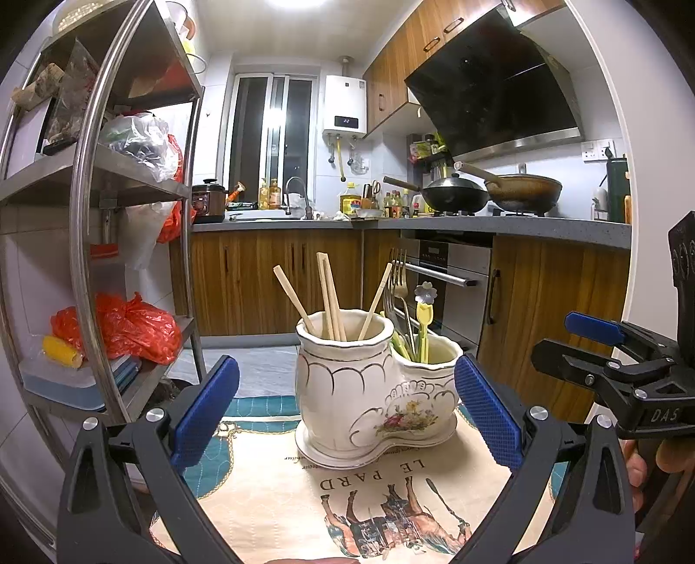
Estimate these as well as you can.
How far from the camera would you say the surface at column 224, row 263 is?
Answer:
5 ft
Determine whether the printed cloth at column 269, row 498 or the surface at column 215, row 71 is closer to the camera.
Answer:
The printed cloth at column 269, row 498
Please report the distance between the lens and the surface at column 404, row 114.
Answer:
5 ft
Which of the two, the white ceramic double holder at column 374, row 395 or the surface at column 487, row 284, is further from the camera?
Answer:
The surface at column 487, row 284
